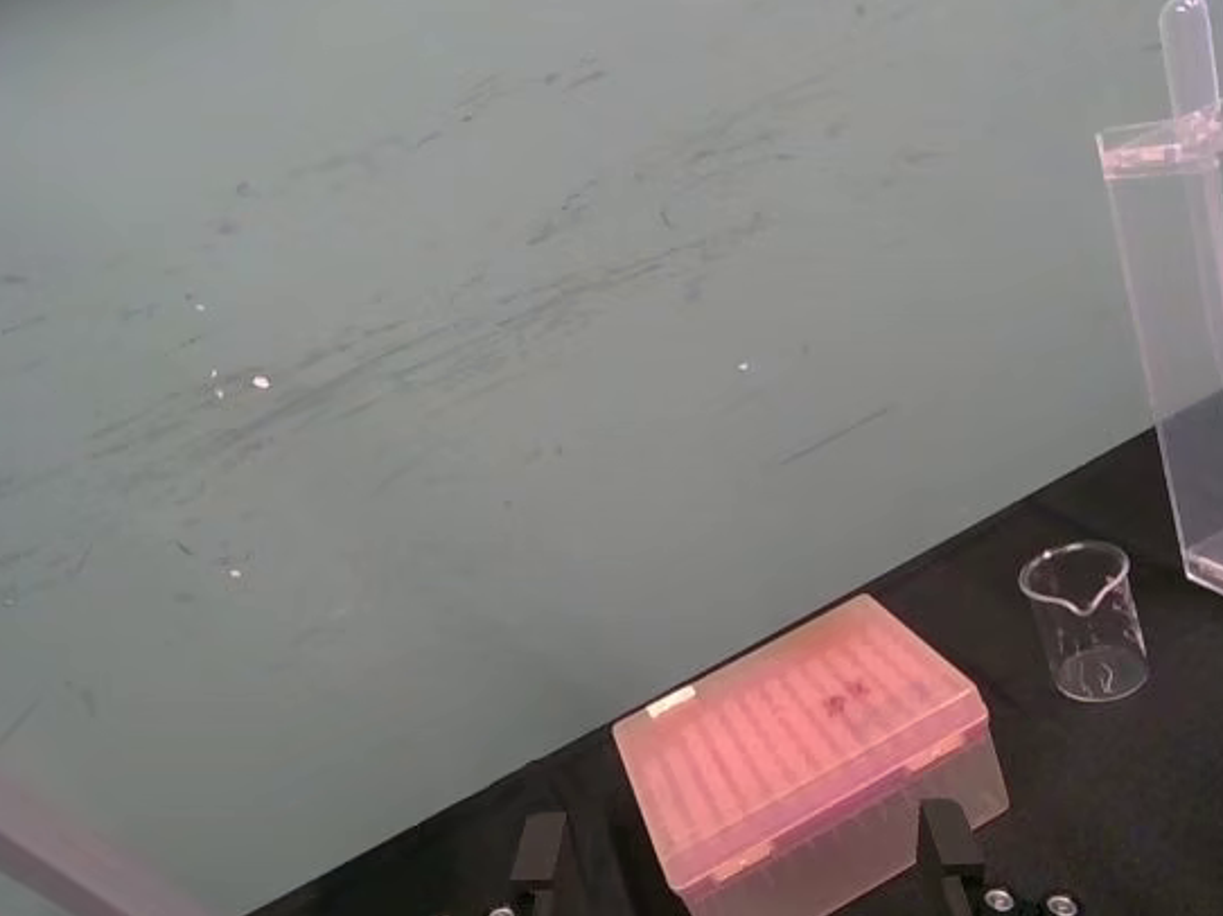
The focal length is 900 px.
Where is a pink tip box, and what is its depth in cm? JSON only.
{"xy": [806, 759], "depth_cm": 29.6}
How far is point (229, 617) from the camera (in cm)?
61.0
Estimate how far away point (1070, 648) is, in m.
0.330
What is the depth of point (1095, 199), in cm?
71.5
